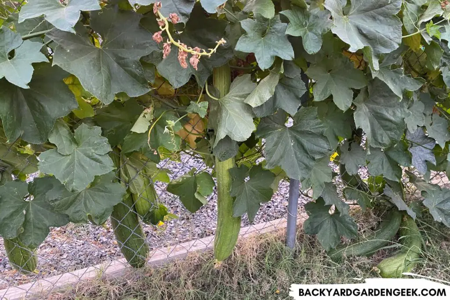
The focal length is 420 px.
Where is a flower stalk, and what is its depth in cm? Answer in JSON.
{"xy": [179, 44], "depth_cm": 100.4}
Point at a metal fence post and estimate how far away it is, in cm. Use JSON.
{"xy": [295, 186], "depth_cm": 161.8}
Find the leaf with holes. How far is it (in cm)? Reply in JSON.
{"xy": [107, 54], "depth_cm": 105.6}
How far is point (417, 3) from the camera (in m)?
1.21
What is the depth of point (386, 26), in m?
1.11
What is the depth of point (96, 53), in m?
1.05
